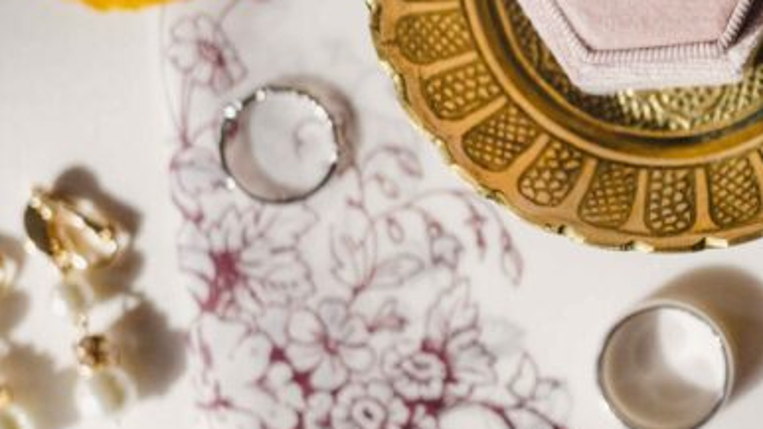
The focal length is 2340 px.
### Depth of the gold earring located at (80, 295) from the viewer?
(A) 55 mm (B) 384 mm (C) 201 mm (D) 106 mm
B

